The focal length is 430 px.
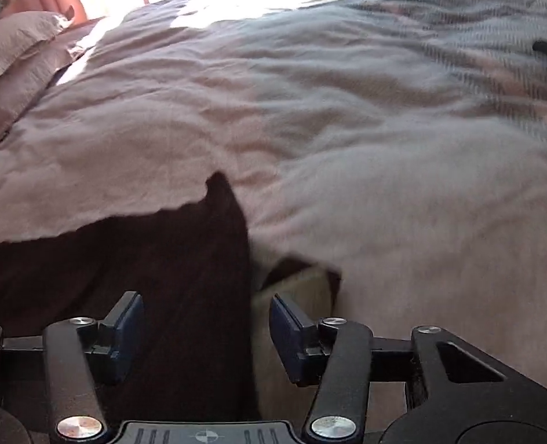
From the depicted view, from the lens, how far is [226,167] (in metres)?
0.37

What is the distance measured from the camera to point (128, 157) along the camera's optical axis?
0.43 meters

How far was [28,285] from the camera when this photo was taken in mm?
292

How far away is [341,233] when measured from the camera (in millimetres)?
258

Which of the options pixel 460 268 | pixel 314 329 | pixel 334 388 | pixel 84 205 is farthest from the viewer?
pixel 84 205

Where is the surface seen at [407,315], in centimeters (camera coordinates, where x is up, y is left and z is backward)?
(-4.6, -6.6, -20.2)

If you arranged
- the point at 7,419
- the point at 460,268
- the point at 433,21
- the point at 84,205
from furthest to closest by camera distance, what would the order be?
the point at 433,21 → the point at 84,205 → the point at 460,268 → the point at 7,419

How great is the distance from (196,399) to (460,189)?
0.651 ft

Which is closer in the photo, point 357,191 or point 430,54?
point 357,191

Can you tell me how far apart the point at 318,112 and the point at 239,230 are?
181mm

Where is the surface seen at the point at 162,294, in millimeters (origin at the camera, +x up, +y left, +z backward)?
(-44, 65, -249)

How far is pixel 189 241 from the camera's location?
286mm

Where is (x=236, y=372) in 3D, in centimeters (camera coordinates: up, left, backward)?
(-7.1, 1.6, -19.5)

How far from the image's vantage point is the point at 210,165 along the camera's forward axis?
0.38 metres

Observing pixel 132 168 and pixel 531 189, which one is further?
pixel 132 168

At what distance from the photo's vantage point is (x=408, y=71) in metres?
0.43

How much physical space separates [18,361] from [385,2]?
0.73 meters

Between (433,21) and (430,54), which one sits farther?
(433,21)

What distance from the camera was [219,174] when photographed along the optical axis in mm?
355

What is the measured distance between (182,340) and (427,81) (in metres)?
0.35

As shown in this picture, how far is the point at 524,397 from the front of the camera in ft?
0.21

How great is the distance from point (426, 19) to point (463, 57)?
17.4 cm

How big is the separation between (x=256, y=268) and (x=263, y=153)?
0.15 meters
